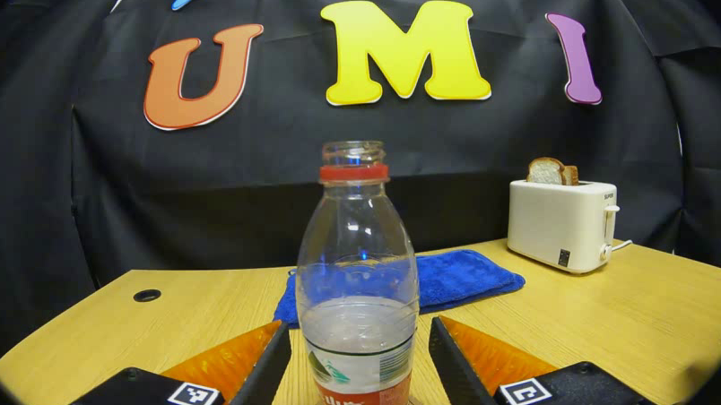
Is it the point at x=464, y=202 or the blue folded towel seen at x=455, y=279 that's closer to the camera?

blue folded towel seen at x=455, y=279

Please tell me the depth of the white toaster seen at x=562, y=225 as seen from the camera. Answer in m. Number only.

0.360

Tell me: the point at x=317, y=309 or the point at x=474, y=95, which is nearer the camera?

point at x=317, y=309

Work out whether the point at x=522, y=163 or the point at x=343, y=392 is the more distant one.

point at x=522, y=163

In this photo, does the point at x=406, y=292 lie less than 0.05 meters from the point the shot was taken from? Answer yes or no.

No

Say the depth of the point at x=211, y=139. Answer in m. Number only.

0.494

